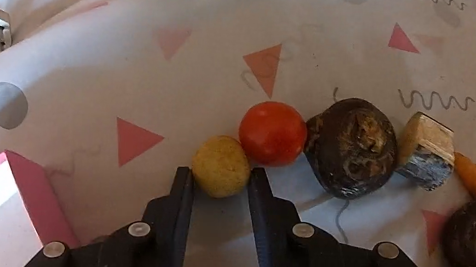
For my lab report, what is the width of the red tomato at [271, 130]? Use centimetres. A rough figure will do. 3
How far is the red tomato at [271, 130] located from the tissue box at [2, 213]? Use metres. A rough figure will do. 0.15
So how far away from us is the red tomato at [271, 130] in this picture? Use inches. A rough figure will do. 5
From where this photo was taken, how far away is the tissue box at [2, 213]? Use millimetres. 115
